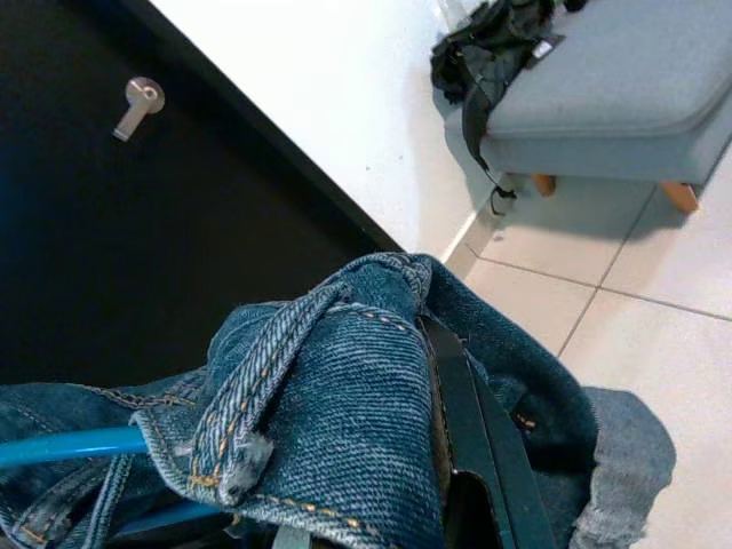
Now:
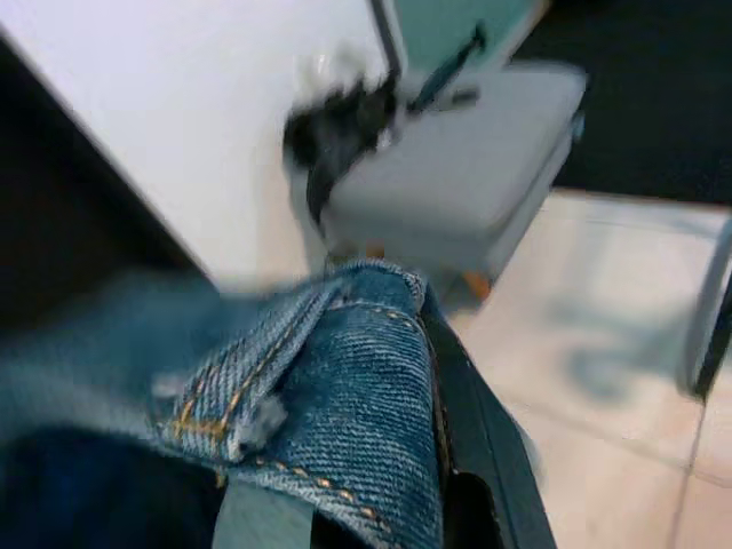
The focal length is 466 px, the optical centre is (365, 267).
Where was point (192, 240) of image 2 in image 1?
[359, 194]
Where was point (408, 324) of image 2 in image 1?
on the gripper
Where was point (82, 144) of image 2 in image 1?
[255, 121]
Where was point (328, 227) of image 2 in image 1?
[490, 160]
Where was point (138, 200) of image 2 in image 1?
[307, 163]
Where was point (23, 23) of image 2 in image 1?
[197, 24]
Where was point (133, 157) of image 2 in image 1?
[297, 124]
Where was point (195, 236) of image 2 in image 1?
[360, 190]
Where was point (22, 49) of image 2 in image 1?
[199, 47]
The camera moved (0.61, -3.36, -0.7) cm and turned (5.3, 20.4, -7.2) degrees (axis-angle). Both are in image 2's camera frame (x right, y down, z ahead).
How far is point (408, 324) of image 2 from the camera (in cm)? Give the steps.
Match in image 1: it moves with the camera, so can't triangulate
Depth: about 7.8 cm
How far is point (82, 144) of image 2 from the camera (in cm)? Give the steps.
Match in image 1: (255, 121)
Lens distortion: small
With the camera's turn undone = (255, 121) rotated by (-5.3, -20.4, 7.2) degrees = (82, 123)
Disparity in y = 123 - 144 = -21 px
Pixels from centre = 123 - 267 = -144 px
Depth = (focal length * move down - pixels from centre * move ahead) / disparity = (466 * (-3.36) - (-144) * (-0.7)) / (-21) = (-1565.76 - 100.8) / (-21) = -1666.56 / (-21) = 79.4 cm
